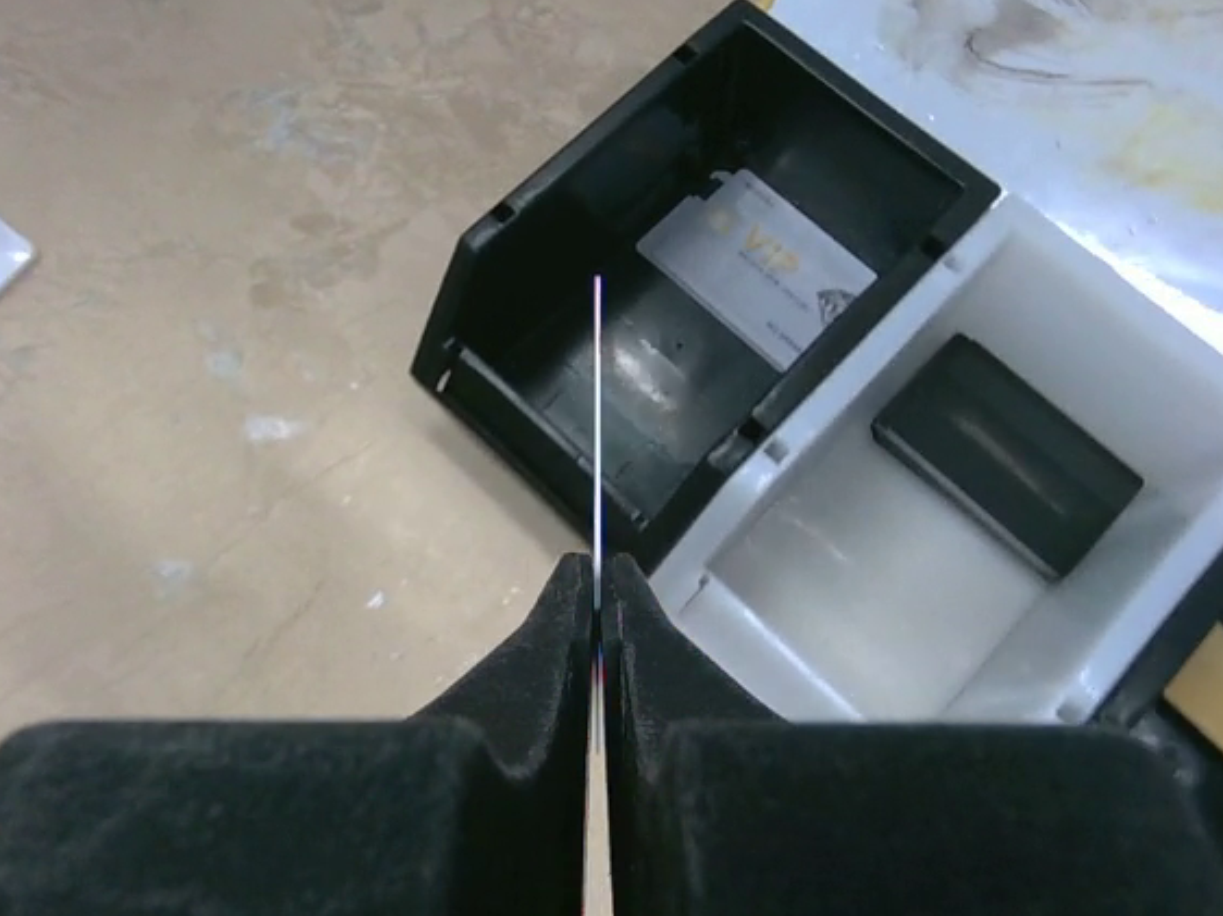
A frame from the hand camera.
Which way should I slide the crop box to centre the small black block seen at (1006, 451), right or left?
Right
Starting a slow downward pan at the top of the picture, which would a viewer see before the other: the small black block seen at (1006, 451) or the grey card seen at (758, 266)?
The grey card
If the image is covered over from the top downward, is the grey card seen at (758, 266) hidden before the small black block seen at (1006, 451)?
Yes
